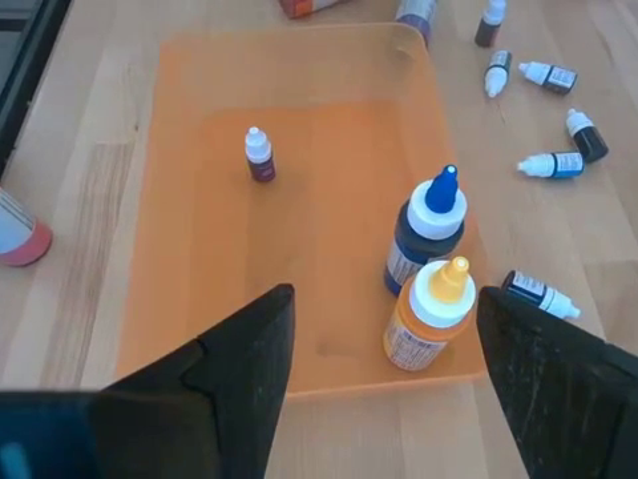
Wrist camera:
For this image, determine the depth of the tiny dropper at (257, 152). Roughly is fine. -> 299 mm
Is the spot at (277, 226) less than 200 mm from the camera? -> No
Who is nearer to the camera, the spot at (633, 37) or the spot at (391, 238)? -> The spot at (391, 238)
